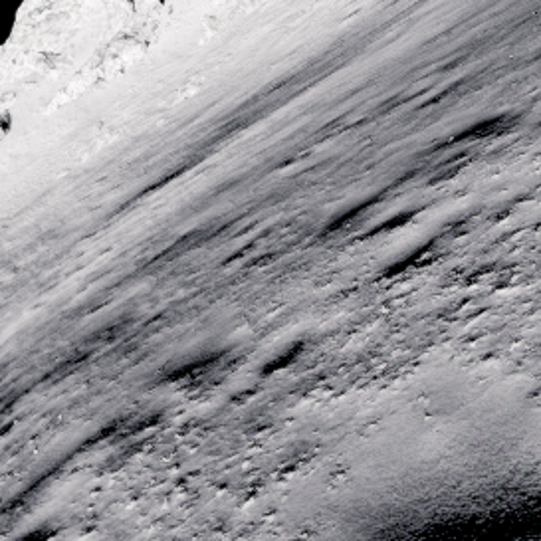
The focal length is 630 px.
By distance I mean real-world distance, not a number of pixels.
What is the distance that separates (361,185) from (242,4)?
5283cm

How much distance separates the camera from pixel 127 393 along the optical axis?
675 cm

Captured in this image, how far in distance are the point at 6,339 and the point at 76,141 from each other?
43231mm

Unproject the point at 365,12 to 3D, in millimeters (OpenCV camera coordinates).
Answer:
(5674, -14272, 37233)

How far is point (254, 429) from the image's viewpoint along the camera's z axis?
4426 millimetres

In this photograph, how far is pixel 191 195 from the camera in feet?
59.8

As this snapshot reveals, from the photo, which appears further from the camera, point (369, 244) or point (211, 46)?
point (211, 46)

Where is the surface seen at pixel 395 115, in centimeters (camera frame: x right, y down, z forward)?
(218, -258, 1091)

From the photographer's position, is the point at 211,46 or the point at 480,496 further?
the point at 211,46

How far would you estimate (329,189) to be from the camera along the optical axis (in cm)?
906

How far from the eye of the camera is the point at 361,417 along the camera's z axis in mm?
3725

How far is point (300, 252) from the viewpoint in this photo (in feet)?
24.0

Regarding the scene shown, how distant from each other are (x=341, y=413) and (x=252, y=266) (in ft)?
14.3

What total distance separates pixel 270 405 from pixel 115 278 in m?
10.0

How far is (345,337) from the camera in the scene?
479 cm

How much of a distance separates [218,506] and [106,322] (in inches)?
285

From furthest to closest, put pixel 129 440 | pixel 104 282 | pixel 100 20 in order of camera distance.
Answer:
pixel 100 20 → pixel 104 282 → pixel 129 440

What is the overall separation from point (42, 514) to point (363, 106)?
1031 centimetres

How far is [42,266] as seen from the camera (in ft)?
98.1

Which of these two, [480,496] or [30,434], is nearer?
[480,496]

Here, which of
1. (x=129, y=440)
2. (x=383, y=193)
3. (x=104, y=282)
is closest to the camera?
(x=129, y=440)

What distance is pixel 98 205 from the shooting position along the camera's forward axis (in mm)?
36843

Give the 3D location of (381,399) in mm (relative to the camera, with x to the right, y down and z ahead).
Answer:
(682, 790, 3761)
